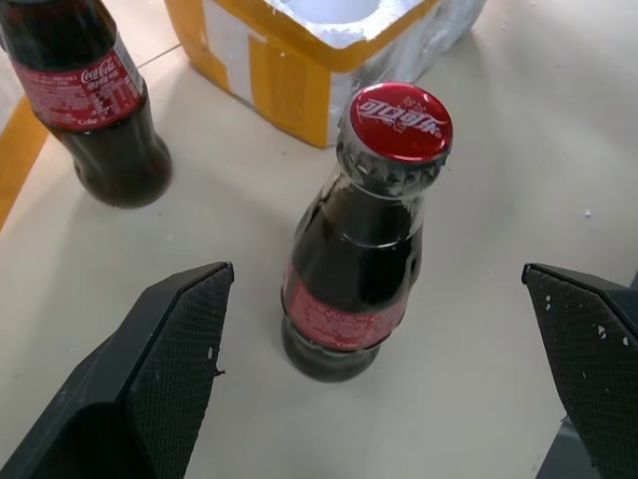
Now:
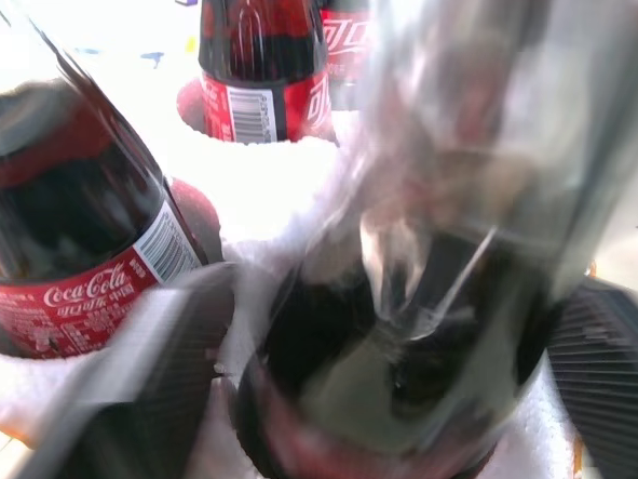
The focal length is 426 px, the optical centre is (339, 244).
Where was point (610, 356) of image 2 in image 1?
on the gripper
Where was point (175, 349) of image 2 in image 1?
on the gripper
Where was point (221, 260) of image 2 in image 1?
out of view
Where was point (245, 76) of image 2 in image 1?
out of view
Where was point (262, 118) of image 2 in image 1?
out of view
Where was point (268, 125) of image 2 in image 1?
out of view
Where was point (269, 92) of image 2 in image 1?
out of view
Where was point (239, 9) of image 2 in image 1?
out of view
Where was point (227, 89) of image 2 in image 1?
out of view
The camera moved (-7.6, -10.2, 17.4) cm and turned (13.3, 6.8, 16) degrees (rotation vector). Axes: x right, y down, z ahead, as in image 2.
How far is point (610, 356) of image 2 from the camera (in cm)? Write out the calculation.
Same point in image 1: it moves with the camera, so can't triangulate
Depth ≈ 6.9 cm
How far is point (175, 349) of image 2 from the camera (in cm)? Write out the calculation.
Same point in image 1: it moves with the camera, so can't triangulate
Depth ≈ 6.9 cm
